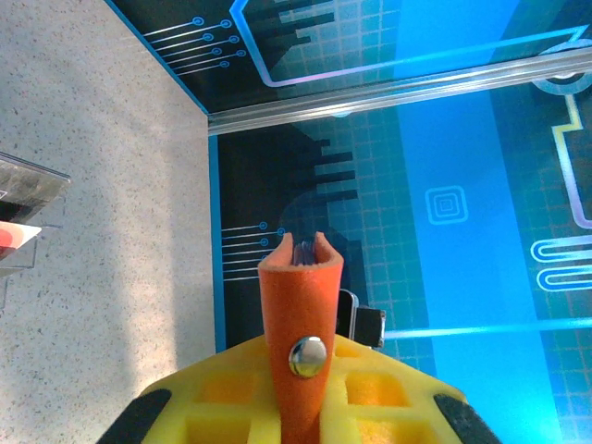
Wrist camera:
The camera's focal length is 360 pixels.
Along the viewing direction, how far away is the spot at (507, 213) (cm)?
70.3 centimeters

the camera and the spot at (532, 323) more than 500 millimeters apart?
yes

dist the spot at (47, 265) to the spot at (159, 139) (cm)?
29.2 centimeters

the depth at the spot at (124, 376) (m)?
0.421 meters

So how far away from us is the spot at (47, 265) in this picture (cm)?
33.7 centimeters

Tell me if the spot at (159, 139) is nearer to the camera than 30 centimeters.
no

